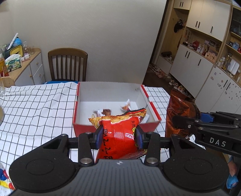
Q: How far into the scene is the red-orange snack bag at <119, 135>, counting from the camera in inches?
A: It's roughly 5.2 inches from the lens.
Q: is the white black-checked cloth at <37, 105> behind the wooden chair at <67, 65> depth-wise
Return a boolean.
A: false
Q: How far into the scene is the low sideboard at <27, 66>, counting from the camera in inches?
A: Estimated at 24.4 inches.
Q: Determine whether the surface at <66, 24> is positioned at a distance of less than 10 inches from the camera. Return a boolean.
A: false
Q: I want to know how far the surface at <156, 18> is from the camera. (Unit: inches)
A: 36.7 inches from the camera.
